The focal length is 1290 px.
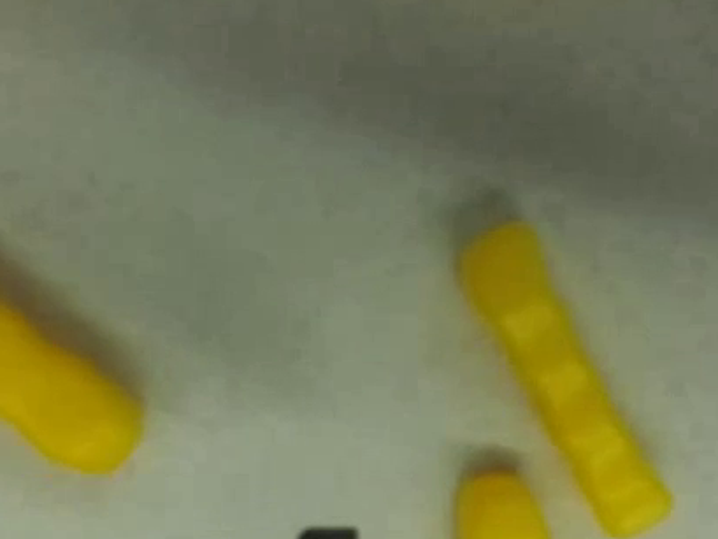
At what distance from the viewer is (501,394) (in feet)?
0.653

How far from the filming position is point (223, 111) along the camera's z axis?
18.8 cm

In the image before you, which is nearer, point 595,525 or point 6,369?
point 6,369

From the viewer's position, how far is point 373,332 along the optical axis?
0.642 feet

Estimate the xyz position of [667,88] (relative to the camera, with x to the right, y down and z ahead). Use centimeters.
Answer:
(4.6, -2.7, 19.1)

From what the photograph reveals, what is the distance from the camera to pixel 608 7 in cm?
18.8

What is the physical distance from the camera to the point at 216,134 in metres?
0.188

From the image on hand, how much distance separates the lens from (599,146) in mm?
192

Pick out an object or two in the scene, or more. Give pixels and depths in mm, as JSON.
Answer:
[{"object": "grey plate", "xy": [253, 123], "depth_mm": 188}]

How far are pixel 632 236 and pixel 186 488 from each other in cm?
7.9

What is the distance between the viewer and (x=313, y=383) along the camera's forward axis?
0.197 m

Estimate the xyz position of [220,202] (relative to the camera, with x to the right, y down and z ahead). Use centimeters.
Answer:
(-2.0, -0.9, 19.0)

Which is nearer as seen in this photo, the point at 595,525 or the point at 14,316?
the point at 14,316

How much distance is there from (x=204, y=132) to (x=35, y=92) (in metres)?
0.023

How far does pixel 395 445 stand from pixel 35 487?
55 millimetres

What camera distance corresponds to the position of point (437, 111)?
0.621 feet

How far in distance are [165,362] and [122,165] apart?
0.097ft
